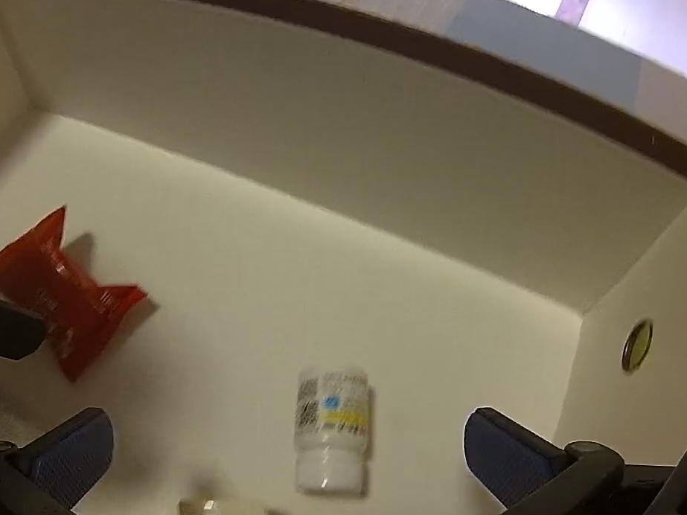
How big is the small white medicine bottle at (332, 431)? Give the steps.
Real size ~ 4.7 cm
Edges: (331, 496), (334, 371)
Size in the image = sqrt((334 - 331)**2 + (496 - 371)**2) = 125 px
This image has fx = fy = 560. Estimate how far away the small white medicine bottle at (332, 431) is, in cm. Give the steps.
Depth = focal length * real size / size in the image = 560 * 4.7 / 125 = 21.1 cm
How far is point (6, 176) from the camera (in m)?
0.289
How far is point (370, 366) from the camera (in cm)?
23.6
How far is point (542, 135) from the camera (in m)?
0.172
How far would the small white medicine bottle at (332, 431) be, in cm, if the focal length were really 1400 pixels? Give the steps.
Depth = focal length * real size / size in the image = 1400 * 4.7 / 125 = 52.6 cm
